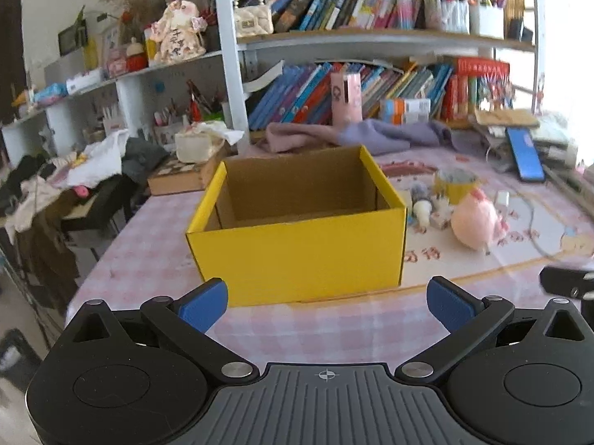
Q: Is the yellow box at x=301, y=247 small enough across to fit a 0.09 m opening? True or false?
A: False
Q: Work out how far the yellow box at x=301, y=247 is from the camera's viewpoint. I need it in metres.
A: Around 0.318 m.
